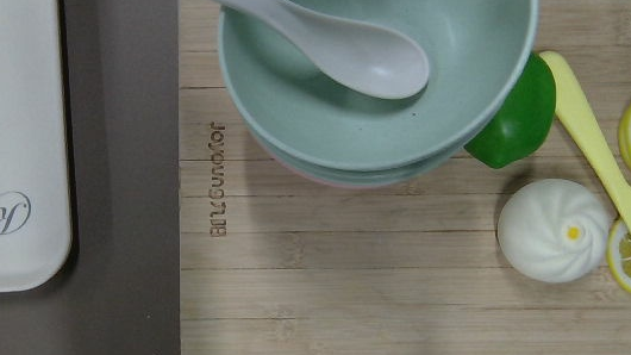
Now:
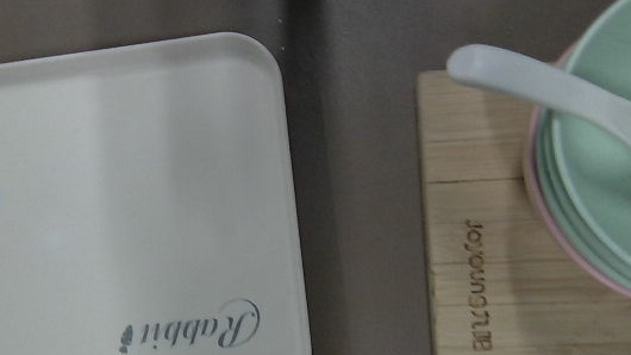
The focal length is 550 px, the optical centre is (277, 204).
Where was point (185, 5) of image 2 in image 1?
out of view
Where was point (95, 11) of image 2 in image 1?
out of view
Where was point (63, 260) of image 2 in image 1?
out of view
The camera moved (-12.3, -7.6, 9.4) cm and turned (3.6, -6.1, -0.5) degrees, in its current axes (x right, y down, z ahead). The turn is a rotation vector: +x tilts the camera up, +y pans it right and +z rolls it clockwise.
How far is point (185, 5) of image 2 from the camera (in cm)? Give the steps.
In image 1: out of view, so can't triangulate
Depth ≈ 30.2 cm
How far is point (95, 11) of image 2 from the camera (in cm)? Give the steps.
In image 1: out of view, so can't triangulate
Depth ≈ 30.9 cm
